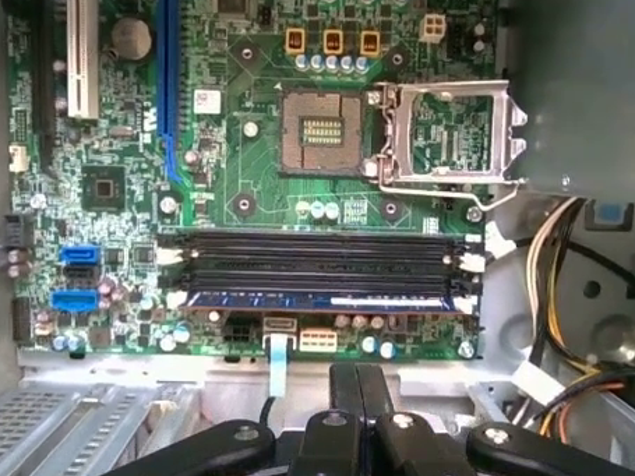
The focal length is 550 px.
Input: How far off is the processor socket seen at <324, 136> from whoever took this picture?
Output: 27.8 cm
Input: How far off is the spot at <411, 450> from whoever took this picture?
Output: 10.4 cm
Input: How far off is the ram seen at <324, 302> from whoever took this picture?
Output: 27.3 cm
